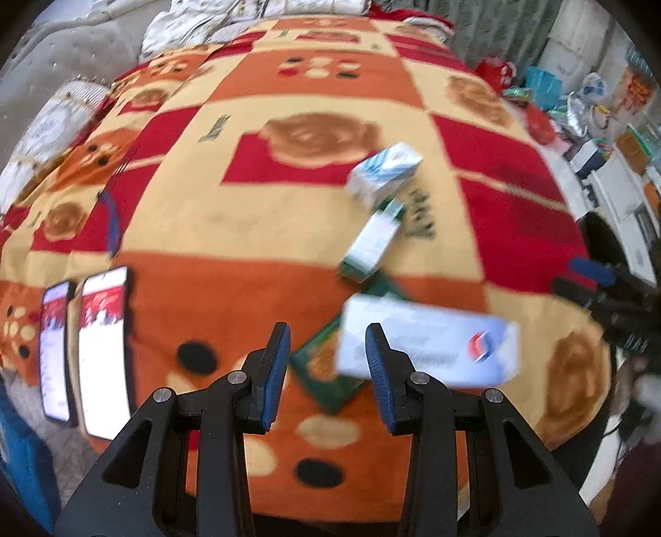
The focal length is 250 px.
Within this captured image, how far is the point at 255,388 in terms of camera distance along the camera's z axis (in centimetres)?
7.4

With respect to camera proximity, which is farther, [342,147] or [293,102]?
[293,102]

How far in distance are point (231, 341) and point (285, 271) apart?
0.213 feet

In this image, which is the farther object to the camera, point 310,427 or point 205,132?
point 205,132

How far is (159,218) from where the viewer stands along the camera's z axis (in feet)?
0.685

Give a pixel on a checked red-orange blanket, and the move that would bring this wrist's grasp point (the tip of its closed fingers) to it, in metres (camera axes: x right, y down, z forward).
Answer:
[256, 231], offset (-0.058, -0.067, 0.072)

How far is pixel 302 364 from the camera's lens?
0.151 meters

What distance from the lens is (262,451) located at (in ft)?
0.441

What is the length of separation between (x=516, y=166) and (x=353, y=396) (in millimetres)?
346

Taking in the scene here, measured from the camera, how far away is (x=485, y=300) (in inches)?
7.00

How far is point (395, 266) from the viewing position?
0.623 ft

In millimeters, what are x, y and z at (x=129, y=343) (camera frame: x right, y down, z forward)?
(-163, 60, 157)

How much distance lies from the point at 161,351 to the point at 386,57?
0.607 m

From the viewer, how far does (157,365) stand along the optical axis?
153 millimetres

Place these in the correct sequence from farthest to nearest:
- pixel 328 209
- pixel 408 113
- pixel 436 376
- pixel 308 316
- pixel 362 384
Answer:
pixel 408 113 → pixel 328 209 → pixel 308 316 → pixel 362 384 → pixel 436 376

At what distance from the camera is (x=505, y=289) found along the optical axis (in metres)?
0.184

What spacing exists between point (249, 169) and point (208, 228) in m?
0.074

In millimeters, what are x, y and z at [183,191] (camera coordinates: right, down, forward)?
(-147, -81, 222)
